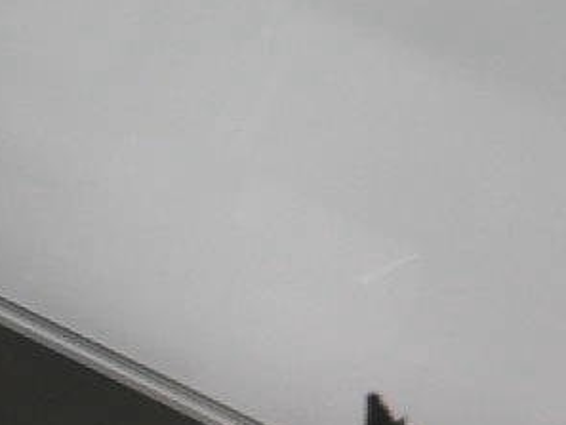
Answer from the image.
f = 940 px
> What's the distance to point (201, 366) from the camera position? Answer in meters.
0.486
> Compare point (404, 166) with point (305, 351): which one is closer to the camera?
point (404, 166)
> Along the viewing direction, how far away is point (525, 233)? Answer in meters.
0.387
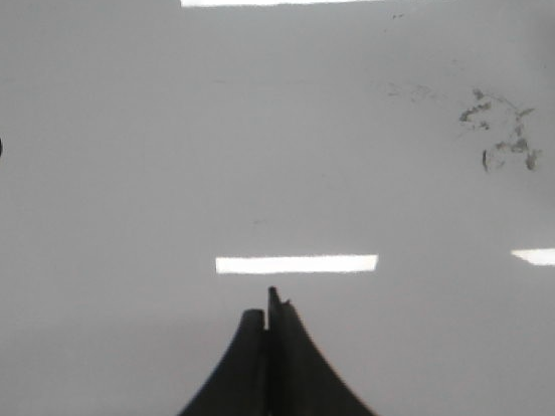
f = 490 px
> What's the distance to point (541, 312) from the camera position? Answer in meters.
0.328
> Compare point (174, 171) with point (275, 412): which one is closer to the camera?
point (275, 412)
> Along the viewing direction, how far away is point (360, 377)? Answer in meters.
0.317
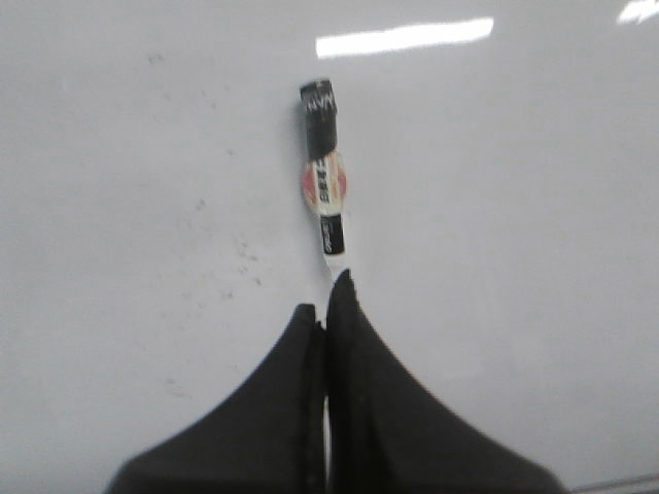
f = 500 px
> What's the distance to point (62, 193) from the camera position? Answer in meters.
0.331
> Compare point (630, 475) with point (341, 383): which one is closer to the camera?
point (341, 383)
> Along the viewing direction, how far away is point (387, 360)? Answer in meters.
0.093
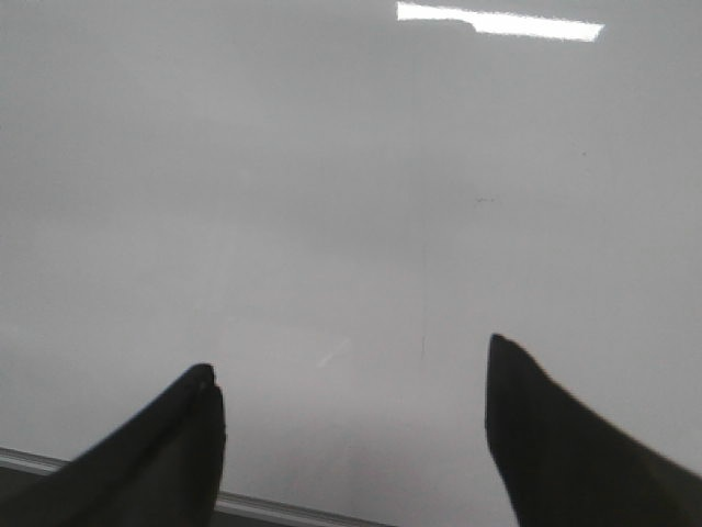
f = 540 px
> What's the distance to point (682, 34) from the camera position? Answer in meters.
0.249
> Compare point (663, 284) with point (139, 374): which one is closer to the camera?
point (663, 284)
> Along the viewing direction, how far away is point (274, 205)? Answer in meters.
0.311
